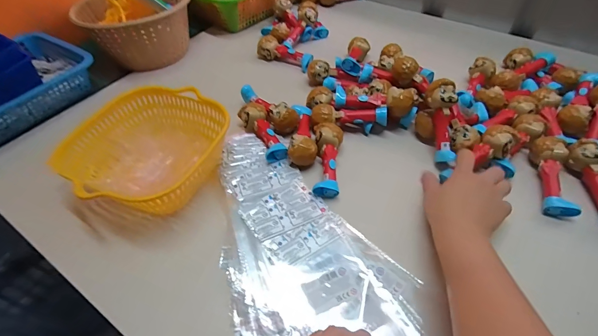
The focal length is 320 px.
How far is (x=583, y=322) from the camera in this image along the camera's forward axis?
479 mm

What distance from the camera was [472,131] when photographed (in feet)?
1.564

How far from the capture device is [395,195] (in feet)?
1.536

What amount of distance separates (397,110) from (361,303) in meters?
0.302

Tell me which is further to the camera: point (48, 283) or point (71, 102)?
point (48, 283)

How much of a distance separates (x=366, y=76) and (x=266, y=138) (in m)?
0.225

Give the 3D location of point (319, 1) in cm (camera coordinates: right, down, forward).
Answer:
(5.5, -45.1, 86.8)

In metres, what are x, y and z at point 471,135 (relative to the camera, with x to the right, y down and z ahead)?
(0.257, -0.049, 0.475)

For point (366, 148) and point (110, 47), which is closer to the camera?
point (366, 148)

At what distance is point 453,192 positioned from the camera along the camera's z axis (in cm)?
38.7

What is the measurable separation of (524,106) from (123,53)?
741mm

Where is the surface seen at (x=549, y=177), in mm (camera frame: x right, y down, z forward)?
(349, 14, 444)

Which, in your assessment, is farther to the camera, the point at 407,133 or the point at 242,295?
the point at 407,133

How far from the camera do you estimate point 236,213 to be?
0.432m

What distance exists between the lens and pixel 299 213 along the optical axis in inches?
17.01

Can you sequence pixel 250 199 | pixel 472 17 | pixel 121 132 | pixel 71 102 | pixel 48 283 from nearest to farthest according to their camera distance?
pixel 250 199, pixel 121 132, pixel 71 102, pixel 472 17, pixel 48 283

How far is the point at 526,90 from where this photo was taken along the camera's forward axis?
1.891 feet

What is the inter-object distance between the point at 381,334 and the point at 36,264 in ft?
2.890

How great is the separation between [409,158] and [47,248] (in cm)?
72.5

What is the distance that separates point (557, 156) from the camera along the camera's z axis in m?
0.451

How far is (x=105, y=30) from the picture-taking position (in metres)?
0.600

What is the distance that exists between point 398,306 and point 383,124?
0.901 ft

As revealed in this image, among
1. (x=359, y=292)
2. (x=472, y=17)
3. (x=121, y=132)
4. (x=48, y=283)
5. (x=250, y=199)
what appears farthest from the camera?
(x=48, y=283)
